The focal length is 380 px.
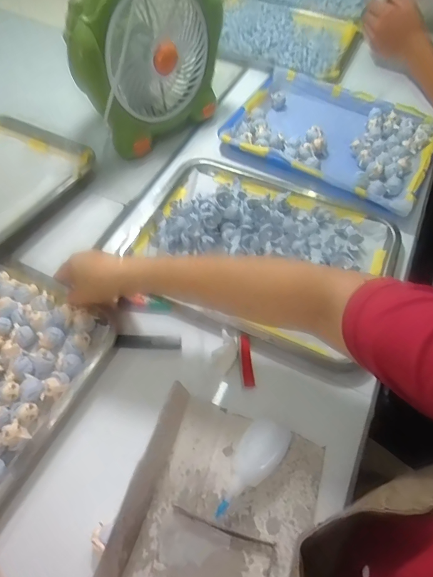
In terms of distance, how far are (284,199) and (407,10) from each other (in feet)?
1.469

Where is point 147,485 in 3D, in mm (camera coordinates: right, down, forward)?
(-65, 186, 361)

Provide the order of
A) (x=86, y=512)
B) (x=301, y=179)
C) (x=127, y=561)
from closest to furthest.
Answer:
(x=127, y=561)
(x=86, y=512)
(x=301, y=179)

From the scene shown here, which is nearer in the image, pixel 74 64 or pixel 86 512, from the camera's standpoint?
pixel 86 512

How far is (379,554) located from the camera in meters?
0.262

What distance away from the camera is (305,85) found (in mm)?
743

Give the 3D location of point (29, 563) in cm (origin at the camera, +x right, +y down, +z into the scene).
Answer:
(-18.4, 27.0, 37.5)

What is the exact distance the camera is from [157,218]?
55.9cm

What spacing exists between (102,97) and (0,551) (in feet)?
1.802

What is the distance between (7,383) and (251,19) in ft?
2.752

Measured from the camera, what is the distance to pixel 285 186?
1.975 ft

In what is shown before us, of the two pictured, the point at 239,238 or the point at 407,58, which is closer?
the point at 239,238

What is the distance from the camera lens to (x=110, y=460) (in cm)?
43.5

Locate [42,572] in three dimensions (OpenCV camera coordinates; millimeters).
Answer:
(-173, 282, 379)

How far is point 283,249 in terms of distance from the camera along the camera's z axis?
53.9 centimetres

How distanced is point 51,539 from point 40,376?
0.543 ft

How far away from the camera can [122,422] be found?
0.442 m

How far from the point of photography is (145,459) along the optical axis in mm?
358

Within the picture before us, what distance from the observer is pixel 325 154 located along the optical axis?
64.6cm

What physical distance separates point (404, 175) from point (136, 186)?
42.8cm

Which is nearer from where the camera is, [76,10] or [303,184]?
[76,10]

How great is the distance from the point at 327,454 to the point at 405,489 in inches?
5.27

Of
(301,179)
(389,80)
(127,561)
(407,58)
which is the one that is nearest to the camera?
(127,561)
